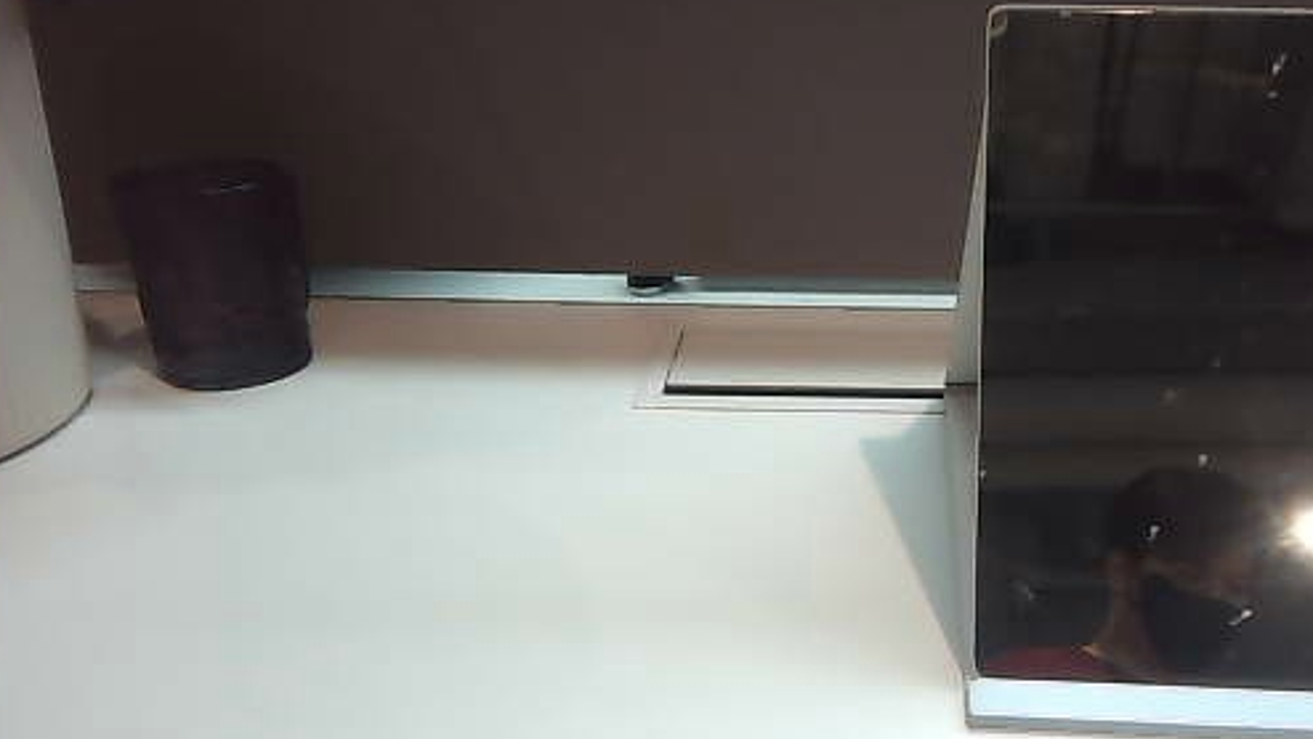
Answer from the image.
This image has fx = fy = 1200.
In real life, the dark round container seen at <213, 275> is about 11.4 centimetres long.
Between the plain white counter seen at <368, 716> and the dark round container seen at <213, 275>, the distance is 31.0 centimetres.
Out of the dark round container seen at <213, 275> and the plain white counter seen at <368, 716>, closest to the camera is the plain white counter.
